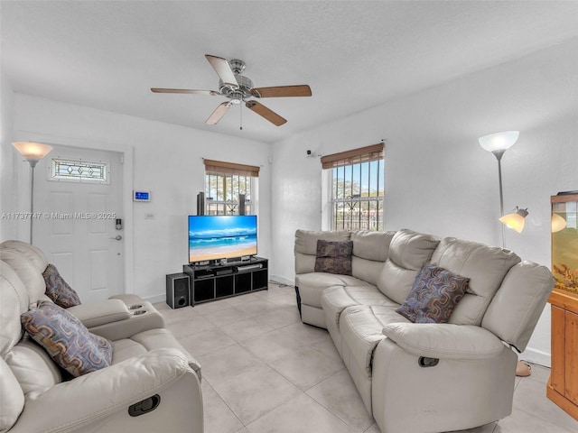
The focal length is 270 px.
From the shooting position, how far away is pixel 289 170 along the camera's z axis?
186 inches

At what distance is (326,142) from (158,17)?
8.80ft

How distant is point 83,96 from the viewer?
121 inches

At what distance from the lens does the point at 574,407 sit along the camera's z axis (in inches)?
64.9

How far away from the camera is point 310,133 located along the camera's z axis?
4.33 meters

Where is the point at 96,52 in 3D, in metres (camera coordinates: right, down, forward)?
(-1.58, -1.34, 2.23)

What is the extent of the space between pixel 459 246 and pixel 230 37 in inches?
90.4

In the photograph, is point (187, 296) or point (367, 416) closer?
point (367, 416)

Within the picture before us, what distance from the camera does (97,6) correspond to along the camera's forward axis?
5.72 feet

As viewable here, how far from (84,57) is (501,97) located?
3649 mm

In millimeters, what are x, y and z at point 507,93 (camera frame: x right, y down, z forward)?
(1931, -1092, 2410)

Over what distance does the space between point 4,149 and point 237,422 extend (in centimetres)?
316

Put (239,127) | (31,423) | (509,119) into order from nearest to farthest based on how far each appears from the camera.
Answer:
(31,423), (509,119), (239,127)

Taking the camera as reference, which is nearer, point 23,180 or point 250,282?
point 23,180

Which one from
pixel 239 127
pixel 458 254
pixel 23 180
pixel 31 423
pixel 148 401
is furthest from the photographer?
pixel 239 127

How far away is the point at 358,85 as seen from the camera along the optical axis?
9.27ft

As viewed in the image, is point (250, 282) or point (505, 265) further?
point (250, 282)

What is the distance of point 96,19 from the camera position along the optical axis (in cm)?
186

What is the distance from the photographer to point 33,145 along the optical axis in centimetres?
246

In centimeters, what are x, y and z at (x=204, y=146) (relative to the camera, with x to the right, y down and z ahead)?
(-135, -112, 435)

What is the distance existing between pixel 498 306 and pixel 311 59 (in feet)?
7.36

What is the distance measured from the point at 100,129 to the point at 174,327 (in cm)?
267

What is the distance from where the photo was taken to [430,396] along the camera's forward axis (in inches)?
57.2
